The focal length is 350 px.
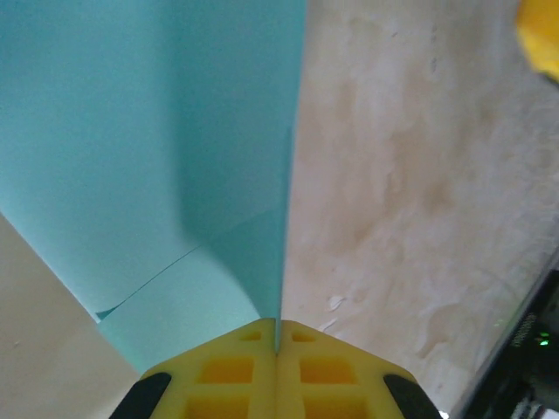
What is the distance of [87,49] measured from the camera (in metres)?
0.074

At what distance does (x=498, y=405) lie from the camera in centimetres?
26.4

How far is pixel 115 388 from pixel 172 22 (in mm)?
96

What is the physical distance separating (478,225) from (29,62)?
0.775ft

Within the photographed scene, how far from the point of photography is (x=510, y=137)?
9.12 inches

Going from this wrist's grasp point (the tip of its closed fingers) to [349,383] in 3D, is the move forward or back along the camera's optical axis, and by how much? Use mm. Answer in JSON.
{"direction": "back", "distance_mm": 29}

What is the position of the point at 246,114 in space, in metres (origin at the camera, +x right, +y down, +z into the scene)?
(-0.008, -0.030, 0.104)

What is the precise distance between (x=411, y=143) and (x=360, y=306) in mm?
79

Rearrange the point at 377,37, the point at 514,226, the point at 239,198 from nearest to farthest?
the point at 239,198
the point at 377,37
the point at 514,226

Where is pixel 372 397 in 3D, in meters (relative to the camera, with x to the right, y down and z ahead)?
(0.017, 0.032, 0.058)

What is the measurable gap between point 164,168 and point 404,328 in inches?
5.90

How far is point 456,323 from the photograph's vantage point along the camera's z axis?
215mm

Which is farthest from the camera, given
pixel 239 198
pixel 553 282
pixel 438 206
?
pixel 553 282

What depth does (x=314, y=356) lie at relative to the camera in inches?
2.84

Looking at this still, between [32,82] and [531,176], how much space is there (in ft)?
1.050

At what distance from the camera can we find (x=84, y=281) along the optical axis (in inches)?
3.21

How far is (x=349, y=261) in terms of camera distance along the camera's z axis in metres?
0.143

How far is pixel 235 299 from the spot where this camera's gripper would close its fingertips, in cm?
2.2

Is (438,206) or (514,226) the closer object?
(438,206)

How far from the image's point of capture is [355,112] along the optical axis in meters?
0.134

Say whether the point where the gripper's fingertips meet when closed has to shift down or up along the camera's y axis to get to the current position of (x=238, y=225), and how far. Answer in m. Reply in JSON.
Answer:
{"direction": "up", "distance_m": 0.030}

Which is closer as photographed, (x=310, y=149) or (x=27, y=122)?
(x=27, y=122)

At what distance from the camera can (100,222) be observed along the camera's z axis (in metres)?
0.080

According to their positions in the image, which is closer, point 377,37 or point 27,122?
point 27,122

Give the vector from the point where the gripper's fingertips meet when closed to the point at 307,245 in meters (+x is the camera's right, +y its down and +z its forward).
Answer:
(0.011, -0.022, 0.033)

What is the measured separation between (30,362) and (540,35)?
0.555ft

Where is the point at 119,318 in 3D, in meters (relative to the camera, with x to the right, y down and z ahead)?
(-0.039, 0.027, 0.087)
